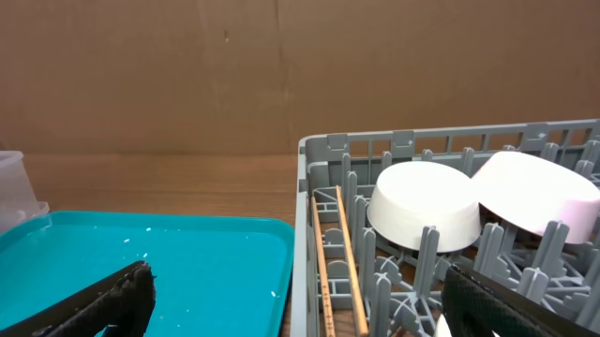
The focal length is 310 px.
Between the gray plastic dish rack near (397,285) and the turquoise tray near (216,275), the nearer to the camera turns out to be the gray plastic dish rack.
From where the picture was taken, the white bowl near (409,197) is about 12in away.
